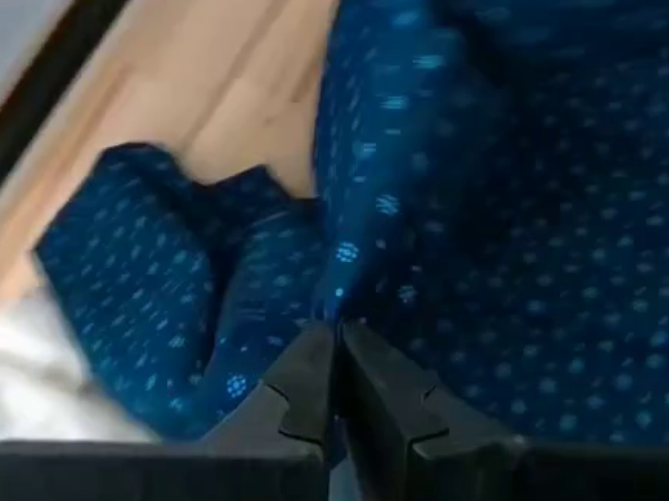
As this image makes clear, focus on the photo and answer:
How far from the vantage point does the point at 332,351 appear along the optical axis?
0.284 feet

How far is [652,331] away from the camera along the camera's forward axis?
222mm

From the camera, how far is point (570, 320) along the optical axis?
0.225m

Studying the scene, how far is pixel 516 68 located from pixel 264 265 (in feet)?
0.541

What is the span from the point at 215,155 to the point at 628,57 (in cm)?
22.8

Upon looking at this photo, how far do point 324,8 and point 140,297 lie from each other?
211 millimetres

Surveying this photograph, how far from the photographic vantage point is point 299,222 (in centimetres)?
24.6

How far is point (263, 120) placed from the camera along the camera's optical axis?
0.997ft

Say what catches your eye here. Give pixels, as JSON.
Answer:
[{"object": "navy garment", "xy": [329, 293]}]

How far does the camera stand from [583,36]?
0.262 m

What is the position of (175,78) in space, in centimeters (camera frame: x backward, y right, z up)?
(-31.2, -10.2, 11.0)

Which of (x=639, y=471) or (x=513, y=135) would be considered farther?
(x=513, y=135)

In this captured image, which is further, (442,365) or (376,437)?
(442,365)

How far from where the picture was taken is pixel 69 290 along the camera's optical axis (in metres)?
0.250

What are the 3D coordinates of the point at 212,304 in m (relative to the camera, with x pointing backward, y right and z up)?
(-0.227, -0.057, -0.025)

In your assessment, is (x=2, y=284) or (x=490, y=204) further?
(x=2, y=284)

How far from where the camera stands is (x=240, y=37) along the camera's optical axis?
315 mm

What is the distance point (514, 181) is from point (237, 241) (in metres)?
0.141
